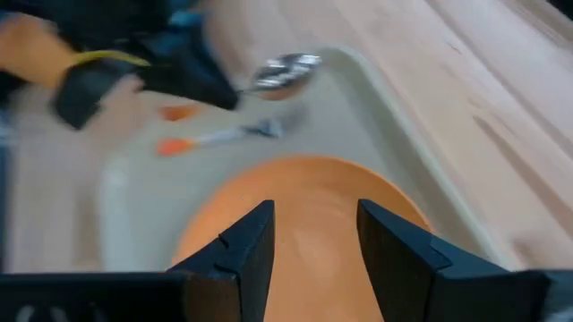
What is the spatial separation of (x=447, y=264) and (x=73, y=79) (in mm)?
209

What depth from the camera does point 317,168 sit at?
0.29 m

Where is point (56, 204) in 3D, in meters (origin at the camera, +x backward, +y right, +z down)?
(-0.392, -0.320, 0.057)

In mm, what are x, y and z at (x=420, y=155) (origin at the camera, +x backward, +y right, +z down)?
(-272, 120, -7)

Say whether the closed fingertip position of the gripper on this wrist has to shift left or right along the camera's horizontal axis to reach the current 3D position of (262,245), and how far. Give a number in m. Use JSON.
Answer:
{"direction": "left", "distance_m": 0.018}

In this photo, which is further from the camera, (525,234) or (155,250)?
(155,250)

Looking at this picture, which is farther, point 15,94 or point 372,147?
point 15,94

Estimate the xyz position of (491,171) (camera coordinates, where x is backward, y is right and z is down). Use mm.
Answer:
(-271, 188, 9)

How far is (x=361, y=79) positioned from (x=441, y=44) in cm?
10.3

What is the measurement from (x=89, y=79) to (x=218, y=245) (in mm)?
164

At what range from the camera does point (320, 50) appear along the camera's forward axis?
1.154 ft

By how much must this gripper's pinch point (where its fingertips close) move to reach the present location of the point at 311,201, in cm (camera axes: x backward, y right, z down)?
(-18.7, 0.9, 2.2)

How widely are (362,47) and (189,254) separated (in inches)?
12.00

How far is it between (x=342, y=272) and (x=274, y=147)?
15.2cm

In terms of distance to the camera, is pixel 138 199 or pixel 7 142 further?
pixel 7 142

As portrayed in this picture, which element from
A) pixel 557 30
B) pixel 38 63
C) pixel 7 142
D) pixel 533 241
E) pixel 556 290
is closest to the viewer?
pixel 556 290

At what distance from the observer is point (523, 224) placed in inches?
9.86

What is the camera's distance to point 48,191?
0.40 metres

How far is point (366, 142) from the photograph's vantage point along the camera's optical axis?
310 millimetres

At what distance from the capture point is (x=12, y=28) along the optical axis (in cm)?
37.2

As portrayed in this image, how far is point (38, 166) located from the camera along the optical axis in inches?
16.77

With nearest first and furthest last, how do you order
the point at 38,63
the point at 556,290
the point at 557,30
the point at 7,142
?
1. the point at 556,290
2. the point at 557,30
3. the point at 38,63
4. the point at 7,142

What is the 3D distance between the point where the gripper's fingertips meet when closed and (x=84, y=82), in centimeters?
16.3

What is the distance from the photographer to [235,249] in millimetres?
67

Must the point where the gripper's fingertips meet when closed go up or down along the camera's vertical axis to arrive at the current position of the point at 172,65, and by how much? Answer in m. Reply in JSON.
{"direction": "up", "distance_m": 0.086}

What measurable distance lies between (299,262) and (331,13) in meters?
0.32

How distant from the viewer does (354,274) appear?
0.866ft
